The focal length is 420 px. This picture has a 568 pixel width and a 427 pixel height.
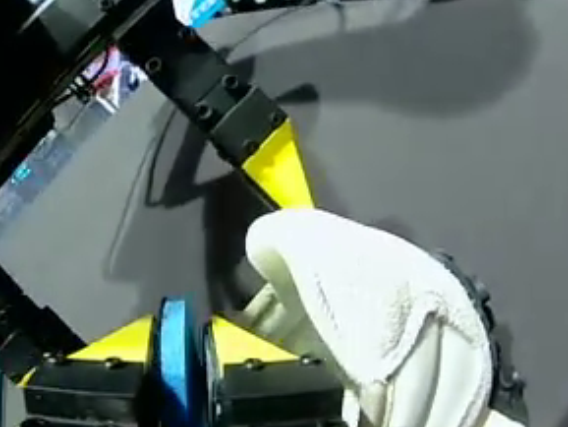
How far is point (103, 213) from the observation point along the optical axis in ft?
1.63

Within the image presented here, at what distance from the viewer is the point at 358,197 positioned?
0.26m

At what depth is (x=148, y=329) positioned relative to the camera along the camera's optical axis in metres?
0.10

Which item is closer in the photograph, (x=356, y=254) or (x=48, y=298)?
(x=356, y=254)

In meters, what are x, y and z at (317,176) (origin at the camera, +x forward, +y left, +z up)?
(0.300, -0.024, 0.027)

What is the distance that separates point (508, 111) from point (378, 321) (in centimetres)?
19.6

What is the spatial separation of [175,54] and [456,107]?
0.664ft

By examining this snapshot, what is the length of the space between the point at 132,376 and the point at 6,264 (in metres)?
0.72

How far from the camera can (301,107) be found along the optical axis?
1.218 feet

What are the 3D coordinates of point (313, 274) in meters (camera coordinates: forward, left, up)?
(0.092, -0.007, -0.013)

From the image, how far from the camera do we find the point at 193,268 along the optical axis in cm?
31.8

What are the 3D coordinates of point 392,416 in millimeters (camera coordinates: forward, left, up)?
(87, -27, -47)

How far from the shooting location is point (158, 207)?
1.366 ft

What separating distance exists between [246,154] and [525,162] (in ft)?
0.54

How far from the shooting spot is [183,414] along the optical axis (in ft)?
0.28

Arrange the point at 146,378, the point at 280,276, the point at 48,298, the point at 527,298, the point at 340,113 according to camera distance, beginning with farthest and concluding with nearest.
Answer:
the point at 48,298, the point at 340,113, the point at 527,298, the point at 280,276, the point at 146,378

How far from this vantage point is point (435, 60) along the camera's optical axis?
0.29m

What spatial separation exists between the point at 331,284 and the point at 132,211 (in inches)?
15.81

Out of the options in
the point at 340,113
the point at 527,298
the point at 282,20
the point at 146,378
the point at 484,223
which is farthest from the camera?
the point at 282,20

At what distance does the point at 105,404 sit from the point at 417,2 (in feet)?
1.34

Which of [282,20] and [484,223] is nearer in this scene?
[484,223]

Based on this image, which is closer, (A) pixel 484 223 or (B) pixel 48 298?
(A) pixel 484 223

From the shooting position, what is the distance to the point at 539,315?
5.97 inches
